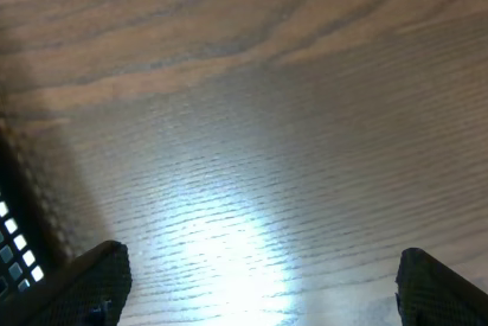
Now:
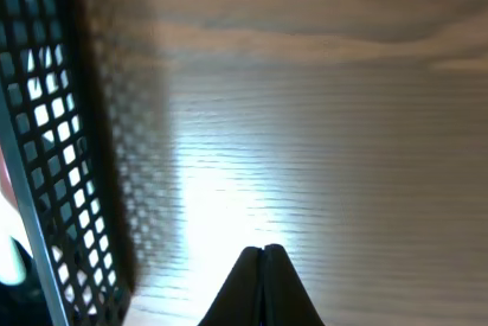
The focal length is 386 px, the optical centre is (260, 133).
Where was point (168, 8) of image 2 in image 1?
[47, 77]
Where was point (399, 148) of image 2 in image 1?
[275, 140]
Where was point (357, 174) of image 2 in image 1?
[247, 172]
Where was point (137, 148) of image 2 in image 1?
[59, 200]
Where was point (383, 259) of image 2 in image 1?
[298, 241]
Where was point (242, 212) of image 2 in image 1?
[163, 232]
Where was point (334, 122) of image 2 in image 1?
[212, 132]
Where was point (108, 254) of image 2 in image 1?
hidden
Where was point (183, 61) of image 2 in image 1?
[72, 116]
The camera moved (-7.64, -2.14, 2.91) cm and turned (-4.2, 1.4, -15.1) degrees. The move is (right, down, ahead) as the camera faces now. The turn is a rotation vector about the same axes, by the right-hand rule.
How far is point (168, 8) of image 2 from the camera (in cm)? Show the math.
Match in image 1: (47, 77)
Lens distortion: small
With the camera's turn undone = (47, 77) rotated by (4.2, -1.4, 15.1) degrees = (57, -10)
Shift in x = 57 - 168 = -111 px
Pixels from centre = 57 - 260 = -203 px
Depth = (focal length * move right - pixels from centre * move ahead) / shift = (386 * (-7.64) - (-203) * 2.91) / (-111) = (-2949.04 - (-590.73)) / (-111) = -2358.31 / (-111) = 21.2 cm
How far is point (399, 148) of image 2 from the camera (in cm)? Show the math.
Match in image 1: (275, 140)
Lens distortion: small
With the camera's turn undone = (275, 140) rotated by (4.2, -1.4, 15.1) degrees = (267, 114)
Shift in x = 267 - 399 = -132 px
Pixels from centre = 267 - 260 = 7 px
Depth = (focal length * move right - pixels from centre * move ahead) / shift = (386 * (-7.64) - 7 * 2.91) / (-132) = (-2949.04 - 20.37) / (-132) = -2969.41 / (-132) = 22.5 cm
